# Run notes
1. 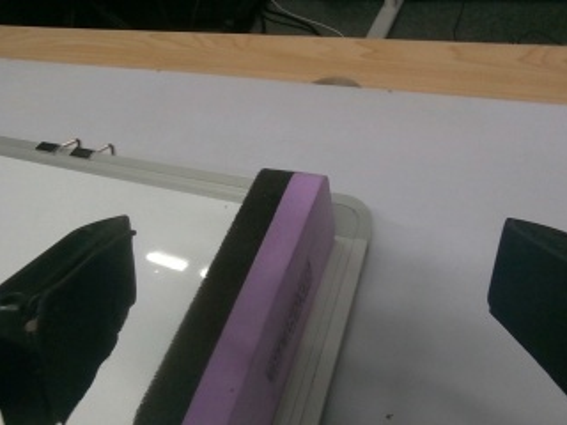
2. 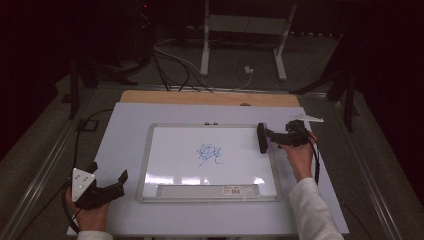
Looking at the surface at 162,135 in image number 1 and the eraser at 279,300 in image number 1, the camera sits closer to the eraser at 279,300 in image number 1.
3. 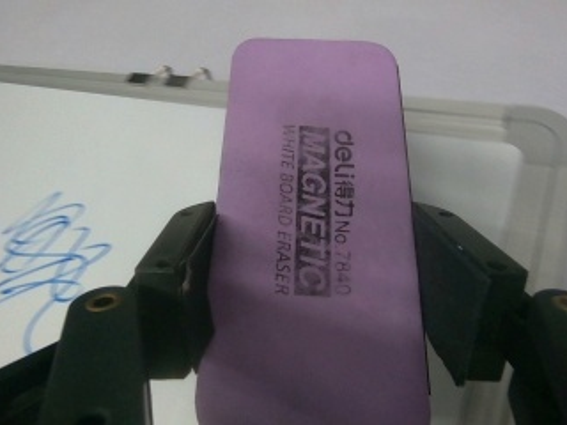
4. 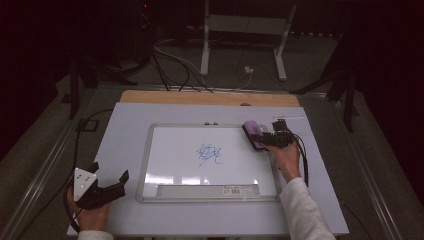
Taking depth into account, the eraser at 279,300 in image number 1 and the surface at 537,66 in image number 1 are 28.7 centimeters apart.
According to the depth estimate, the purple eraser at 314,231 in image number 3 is 9.0 centimeters from the camera.
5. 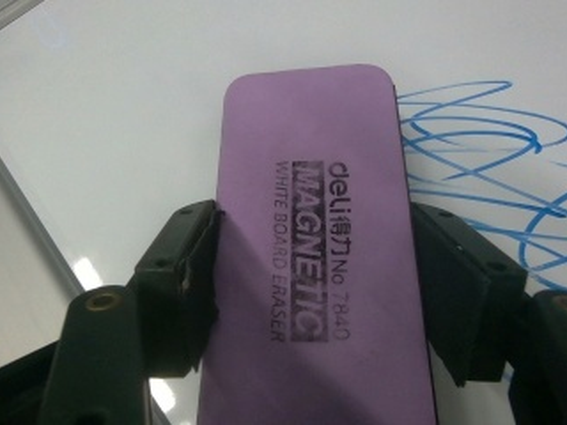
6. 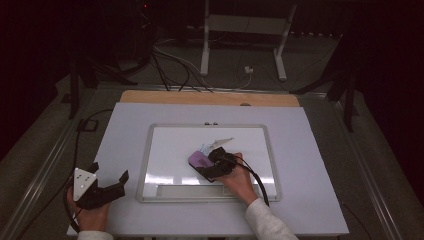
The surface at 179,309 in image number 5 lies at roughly 6.6 centimeters from the camera.
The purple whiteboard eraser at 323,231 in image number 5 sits 8.3 centimeters from the camera.
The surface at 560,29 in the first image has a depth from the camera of 134.0 centimeters.
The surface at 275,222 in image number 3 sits 9.1 centimeters from the camera.
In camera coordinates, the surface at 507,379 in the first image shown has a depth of 15.4 centimeters.
